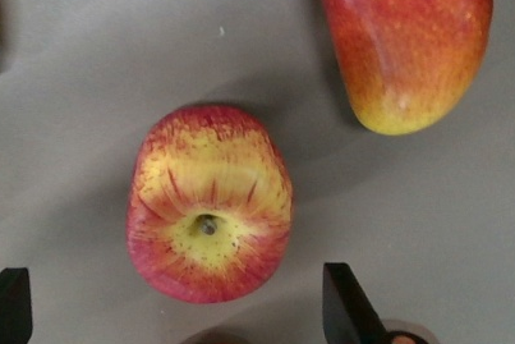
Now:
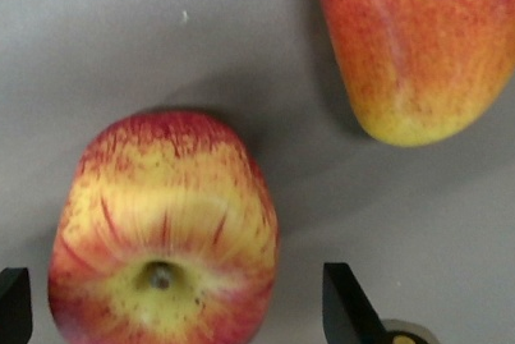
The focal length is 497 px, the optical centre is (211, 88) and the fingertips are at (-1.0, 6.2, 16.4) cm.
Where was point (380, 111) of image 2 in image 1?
[371, 108]
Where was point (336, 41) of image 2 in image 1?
[339, 55]
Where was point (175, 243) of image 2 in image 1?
[220, 201]
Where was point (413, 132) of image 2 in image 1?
[395, 124]
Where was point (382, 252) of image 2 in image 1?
[373, 219]
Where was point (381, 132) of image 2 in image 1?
[372, 123]
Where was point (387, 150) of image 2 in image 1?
[376, 136]
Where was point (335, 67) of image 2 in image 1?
[338, 73]
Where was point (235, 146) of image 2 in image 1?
[261, 133]
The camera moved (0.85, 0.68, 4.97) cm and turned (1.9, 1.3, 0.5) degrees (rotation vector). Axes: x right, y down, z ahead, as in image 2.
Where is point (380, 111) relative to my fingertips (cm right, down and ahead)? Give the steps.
Same point in image 1: (371, 108)
Lens distortion: small
Corrected for the turn = (371, 108) rotated by (-1.9, -1.3, -0.5) degrees = (359, 123)
Disparity in x = 359 - 380 = -21 px
Pixels from centre = 359 - 211 = 148 px
Depth = (focal length * move right - pixels from centre * move ahead) / disparity = (497 * 0.85 - 148 * 4.97) / (-21) = (422.45 - 735.56) / (-21) = -313.11 / (-21) = 14.9 cm
Right of the camera = (x - centre x) * depth / focal length = (380 - 211) * 14.9 / 497 = 5.1 cm
Down from the camera = (y - centre y) * depth / focal length = (111 - 88) * 14.9 / 497 = 0.7 cm
From the fingertips = (right, down, depth) - fingertips = (5.1, 0.7, 14.9) - (-1.0, 6.2, 16.4) = (6.1, -5.5, -1.5) cm
Between the fingers? no
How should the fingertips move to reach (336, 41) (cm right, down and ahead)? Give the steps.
Same point in image 1: (339, 55)
Lens distortion: small
Corrected for the turn = (339, 55) rotated by (-1.9, -1.3, -0.5) degrees = (327, 71)
Disparity in y = 71 - 41 = 30 px
Pixels from centre = 71 - 88 = -17 px
Depth = (focal length * move down - pixels from centre * move ahead) / disparity = (497 * 0.68 - (-17) * 4.97) / 30 = (337.96 - (-84.49)) / 30 = 422.45 / 30 = 14.1 cm
Right of the camera = (x - centre x) * depth / focal length = (336 - 211) * 14.1 / 497 = 3.5 cm
Down from the camera = (y - centre y) * depth / focal length = (41 - 88) * 14.1 / 497 = -1.3 cm
From the fingertips = (right, down, depth) - fingertips = (3.5, -1.3, 14.1) - (-1.0, 6.2, 16.4) = (4.5, -7.5, -2.3) cm
Between the fingers? no
